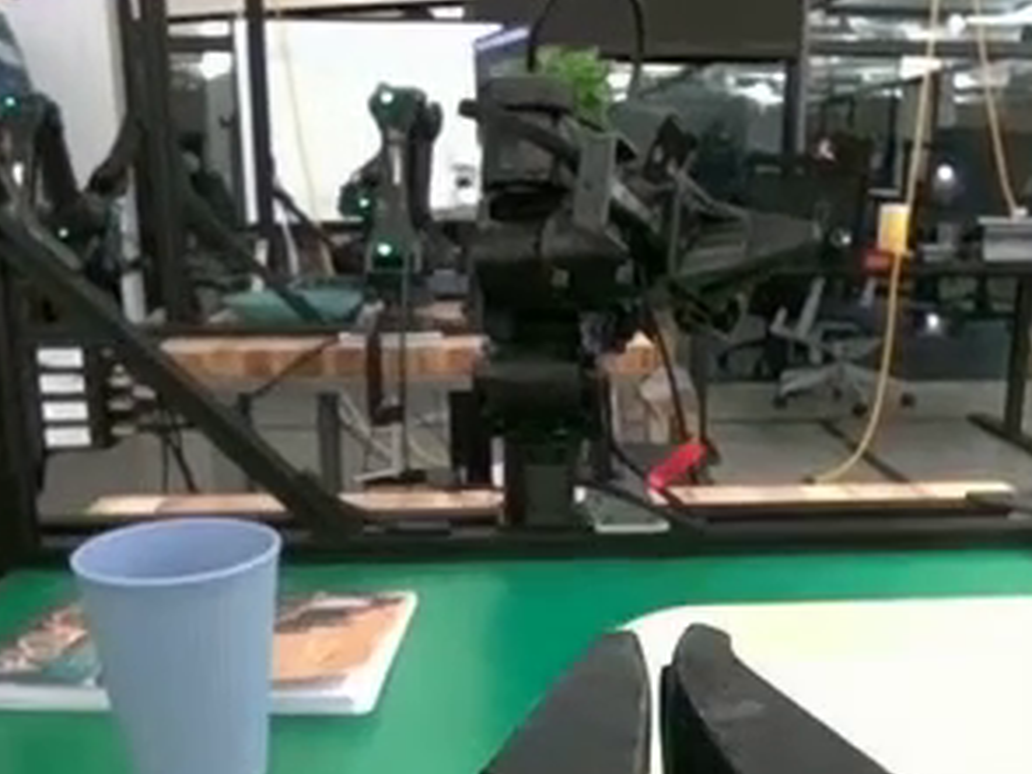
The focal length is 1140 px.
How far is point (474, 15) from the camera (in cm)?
461.4
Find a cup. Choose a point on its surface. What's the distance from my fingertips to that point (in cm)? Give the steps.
Where the fingertips would meet: at (680, 696), depth ≈ 10.9 cm
Cup: at (211, 667), depth ≈ 45.7 cm
Ahead = object depth - fingertip depth = 45.7 - 10.9 = 34.8 cm
Right of the fingertips ≈ -15.5 cm
Down from the fingertips ≈ 4.8 cm
Distance = sqrt(ahead^2 + right^2 + down^2) = sqrt(34.8^2 + (-15.5)^2 + 4.8^2) = 38.4 cm
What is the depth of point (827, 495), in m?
0.883
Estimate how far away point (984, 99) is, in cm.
461.4
